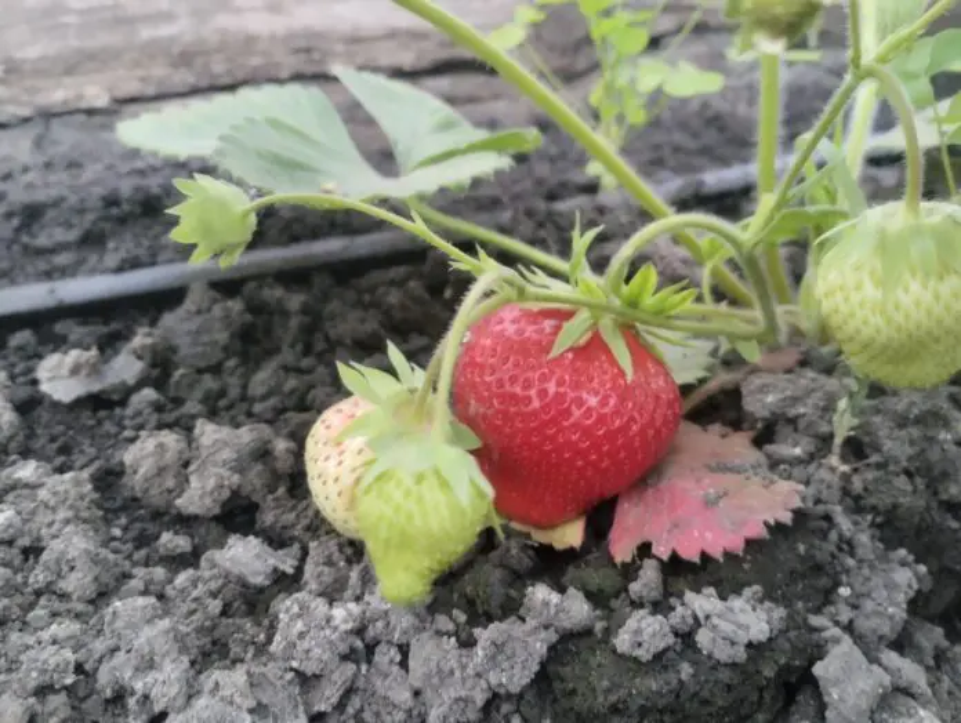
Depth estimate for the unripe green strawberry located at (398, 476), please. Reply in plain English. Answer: It's 20.6 cm away.
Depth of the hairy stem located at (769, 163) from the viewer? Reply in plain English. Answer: Close to 28.1 cm.
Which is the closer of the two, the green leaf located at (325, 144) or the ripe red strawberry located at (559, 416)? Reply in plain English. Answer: Pretty sure it's the ripe red strawberry.
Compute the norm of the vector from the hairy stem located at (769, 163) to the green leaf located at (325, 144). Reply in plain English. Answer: Best guess: 8.1 cm.
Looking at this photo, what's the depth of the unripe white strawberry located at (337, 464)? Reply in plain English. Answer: 23.4 cm.
